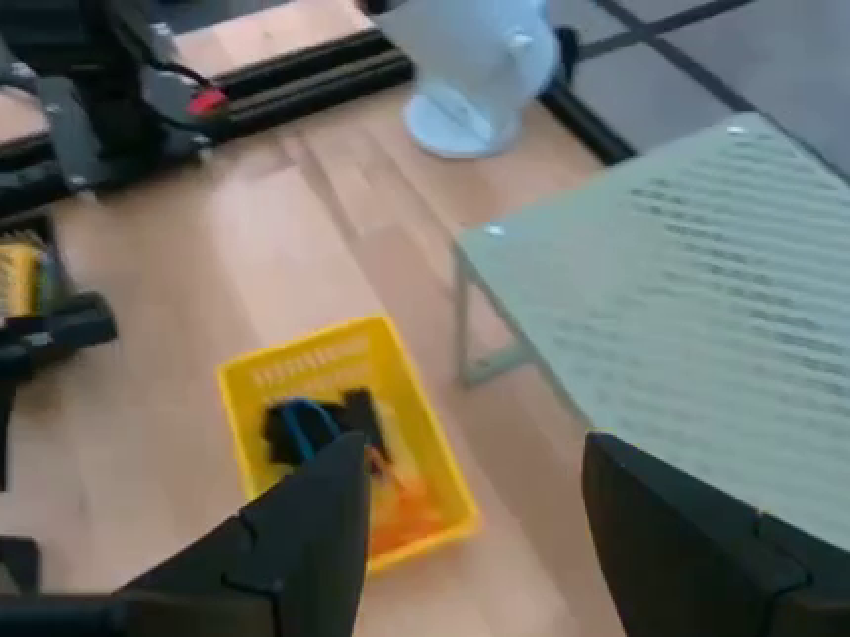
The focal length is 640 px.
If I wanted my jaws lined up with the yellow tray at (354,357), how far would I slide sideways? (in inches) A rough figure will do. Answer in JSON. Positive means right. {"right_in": -2}
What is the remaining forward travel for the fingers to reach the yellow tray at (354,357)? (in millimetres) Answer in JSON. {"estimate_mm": 304}
